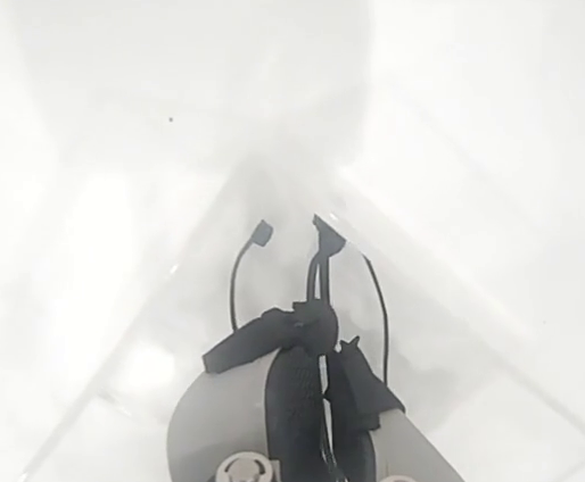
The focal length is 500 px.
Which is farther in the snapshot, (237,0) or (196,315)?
(196,315)

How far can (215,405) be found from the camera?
105 millimetres

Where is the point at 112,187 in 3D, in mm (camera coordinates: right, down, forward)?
(-41, -10, 129)

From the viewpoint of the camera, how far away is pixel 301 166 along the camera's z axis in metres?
0.125

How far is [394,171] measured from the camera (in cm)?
12.5

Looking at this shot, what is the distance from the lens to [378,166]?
0.125m

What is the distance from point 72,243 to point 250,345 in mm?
52

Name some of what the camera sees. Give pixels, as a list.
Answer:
- clear square tray (507, 422)

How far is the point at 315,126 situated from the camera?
0.404 feet

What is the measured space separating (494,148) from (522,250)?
0.089 feet

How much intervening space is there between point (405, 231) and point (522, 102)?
0.121 ft

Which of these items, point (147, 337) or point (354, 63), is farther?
point (147, 337)

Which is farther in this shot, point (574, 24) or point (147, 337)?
point (147, 337)

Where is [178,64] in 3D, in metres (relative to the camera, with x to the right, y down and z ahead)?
(-0.023, -0.034, 0.121)

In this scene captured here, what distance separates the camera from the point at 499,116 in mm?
120

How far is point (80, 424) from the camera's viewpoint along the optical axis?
150 mm

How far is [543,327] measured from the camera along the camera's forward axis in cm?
13.5

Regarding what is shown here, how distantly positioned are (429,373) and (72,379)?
0.103 meters
